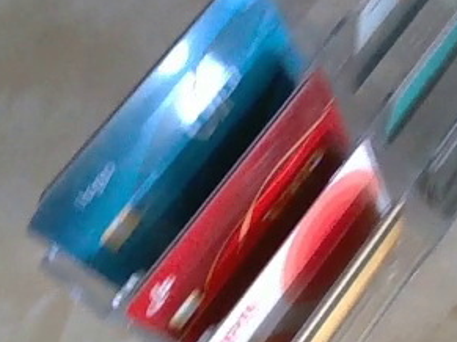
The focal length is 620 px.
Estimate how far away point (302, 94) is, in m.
0.179
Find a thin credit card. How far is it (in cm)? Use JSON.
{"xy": [214, 261], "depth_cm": 18.5}
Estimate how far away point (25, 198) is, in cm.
26.5
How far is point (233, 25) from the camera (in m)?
0.169
